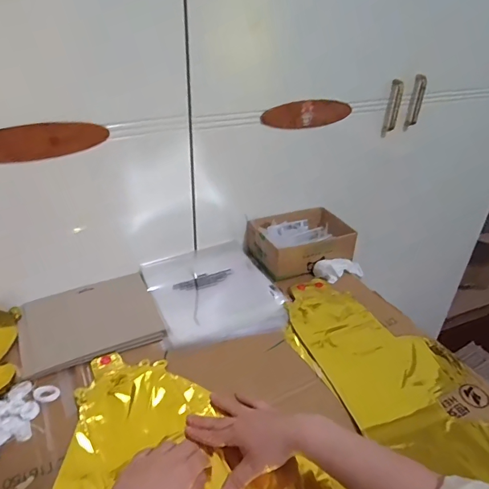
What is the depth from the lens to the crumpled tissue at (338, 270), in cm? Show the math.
Edge pixels: (312, 272), (362, 269)
Physical size across the line of sight ≈ 9.6 cm
Apparent size = √((362 - 312)² + (272 - 269)²) = 50 px
Focal length ≈ 400 px
Depth = focal length · physical size / apparent size = 400 · 9.6 / 50 = 76.8 cm
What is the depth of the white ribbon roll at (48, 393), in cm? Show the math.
Edge pixels: (32, 396), (60, 391)
Physical size across the line of sight ≈ 3.6 cm
Apparent size = √((60 - 32)² + (396 - 391)²) = 28 px
Depth = focal length · physical size / apparent size = 400 · 3.6 / 28 = 51.4 cm
